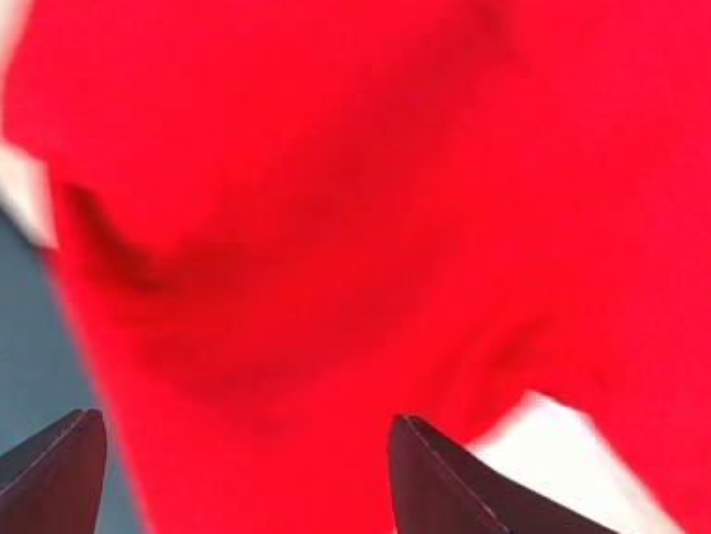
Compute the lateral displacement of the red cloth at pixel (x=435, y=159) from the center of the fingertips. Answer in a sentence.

Relative to the jaws, the side-to-side position of the red cloth at pixel (x=435, y=159) is 0.046 m right.

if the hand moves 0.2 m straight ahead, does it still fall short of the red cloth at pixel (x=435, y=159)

No

